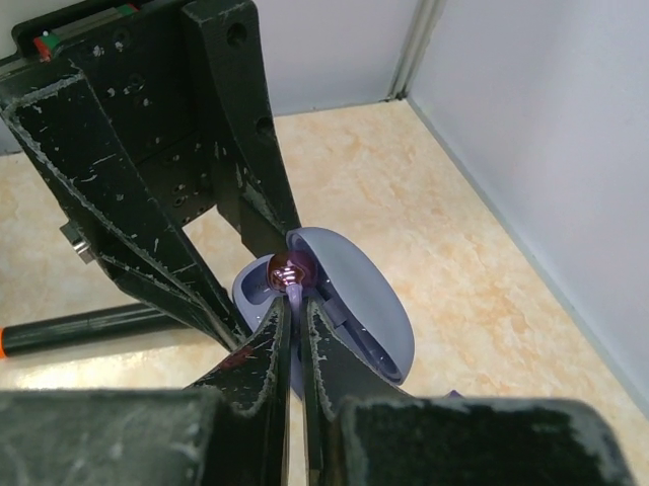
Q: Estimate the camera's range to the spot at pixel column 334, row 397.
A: 72 mm.
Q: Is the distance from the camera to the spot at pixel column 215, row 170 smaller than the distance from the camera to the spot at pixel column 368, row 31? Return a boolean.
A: True
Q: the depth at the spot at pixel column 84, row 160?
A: 118 mm.
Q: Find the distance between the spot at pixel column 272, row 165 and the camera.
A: 158 mm.
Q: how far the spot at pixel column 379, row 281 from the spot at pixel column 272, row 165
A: 57 mm.
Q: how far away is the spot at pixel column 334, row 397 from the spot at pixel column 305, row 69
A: 775 mm.
